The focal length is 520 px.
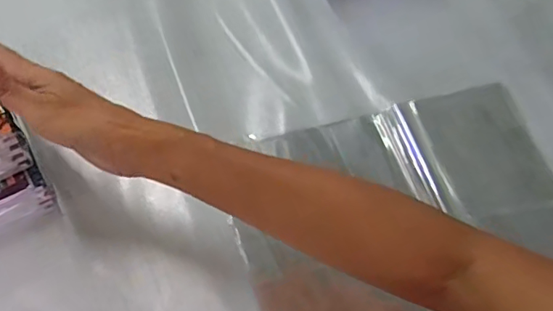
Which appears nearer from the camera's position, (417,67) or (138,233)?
(138,233)

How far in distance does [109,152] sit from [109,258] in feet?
0.448

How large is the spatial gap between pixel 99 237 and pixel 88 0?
270 mm

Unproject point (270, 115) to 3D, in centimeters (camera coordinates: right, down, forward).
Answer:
(-0.7, -3.8, 50.8)

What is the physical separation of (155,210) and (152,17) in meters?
0.220

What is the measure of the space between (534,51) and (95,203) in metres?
0.494

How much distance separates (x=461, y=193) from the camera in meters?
0.500

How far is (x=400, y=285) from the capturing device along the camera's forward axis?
1.119 feet

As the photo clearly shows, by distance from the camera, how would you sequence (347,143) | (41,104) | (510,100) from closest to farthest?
(41,104), (347,143), (510,100)

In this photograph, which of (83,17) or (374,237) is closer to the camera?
(374,237)

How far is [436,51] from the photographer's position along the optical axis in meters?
0.577

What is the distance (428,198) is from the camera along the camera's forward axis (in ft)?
1.661

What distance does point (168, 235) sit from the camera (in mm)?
442

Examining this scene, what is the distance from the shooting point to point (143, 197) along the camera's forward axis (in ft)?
1.463

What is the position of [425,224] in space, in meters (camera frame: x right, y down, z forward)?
(0.092, 0.044, 0.333)

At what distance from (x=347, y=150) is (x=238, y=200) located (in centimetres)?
19.4

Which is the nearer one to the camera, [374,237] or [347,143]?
[374,237]

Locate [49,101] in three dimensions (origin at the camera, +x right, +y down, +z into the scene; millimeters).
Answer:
(-149, -35, 331)

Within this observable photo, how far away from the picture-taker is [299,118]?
0.515 metres

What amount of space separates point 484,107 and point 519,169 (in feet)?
0.224

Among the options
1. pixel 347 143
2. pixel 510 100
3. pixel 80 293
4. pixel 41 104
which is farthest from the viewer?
pixel 510 100

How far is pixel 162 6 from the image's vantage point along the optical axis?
0.555 metres

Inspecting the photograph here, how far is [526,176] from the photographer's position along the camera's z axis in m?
0.515
